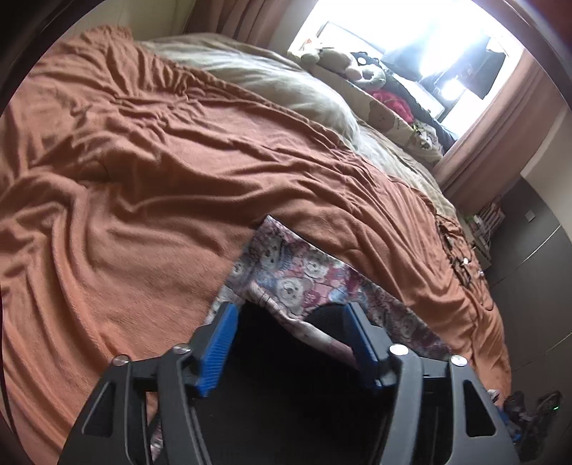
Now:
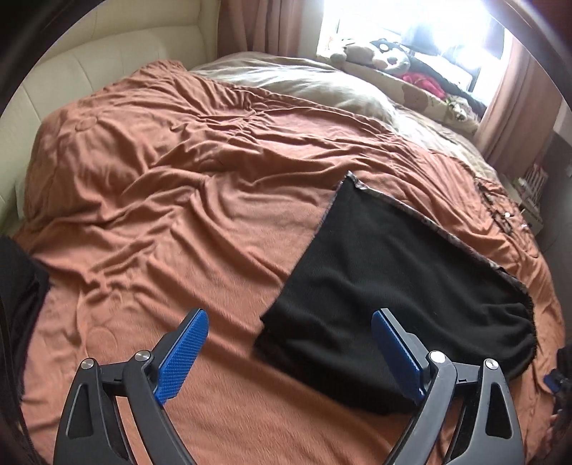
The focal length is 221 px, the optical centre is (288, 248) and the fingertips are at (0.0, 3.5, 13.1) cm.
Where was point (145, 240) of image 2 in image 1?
[2, 285]
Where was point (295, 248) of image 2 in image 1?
[173, 333]
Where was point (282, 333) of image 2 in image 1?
out of view
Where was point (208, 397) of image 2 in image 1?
out of view
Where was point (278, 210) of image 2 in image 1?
[158, 260]
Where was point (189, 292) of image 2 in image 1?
[38, 384]
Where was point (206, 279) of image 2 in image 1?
[56, 370]
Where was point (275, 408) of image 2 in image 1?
out of view
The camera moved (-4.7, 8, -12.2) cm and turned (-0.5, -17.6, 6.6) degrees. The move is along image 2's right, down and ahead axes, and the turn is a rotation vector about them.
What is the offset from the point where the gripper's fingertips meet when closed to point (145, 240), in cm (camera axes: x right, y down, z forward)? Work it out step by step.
Match in image 1: (2, 285)
Lens distortion: too large to triangulate
Estimated depth ≈ 26.7 cm
Right of the camera ≈ -20.4 cm
Down from the camera ≈ -1.2 cm
Offset = (right, down, depth) - fingertips = (-20.4, -1.2, 26.7) - (0.0, 3.5, 13.1) = (-20.4, -4.7, 13.6) cm
If I closed now, would that point be between the fingertips? no
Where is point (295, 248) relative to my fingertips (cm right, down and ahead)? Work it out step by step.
Match in image 1: (173, 333)
Lens distortion: too large to triangulate
Estimated depth ≈ 30.1 cm
Right of the camera = (x - centre x) × depth / focal length = (295 - 288) × 30.1 / 221 = 1.0 cm
Down from the camera = (y - centre y) × depth / focal length = (248 - 248) × 30.1 / 221 = 0.0 cm
Offset = (right, down, depth) - fingertips = (1.0, 0.0, 30.1) - (0.0, 3.5, 13.1) = (1.0, -3.5, 17.0) cm
If I closed now, would that point be between the fingertips? no
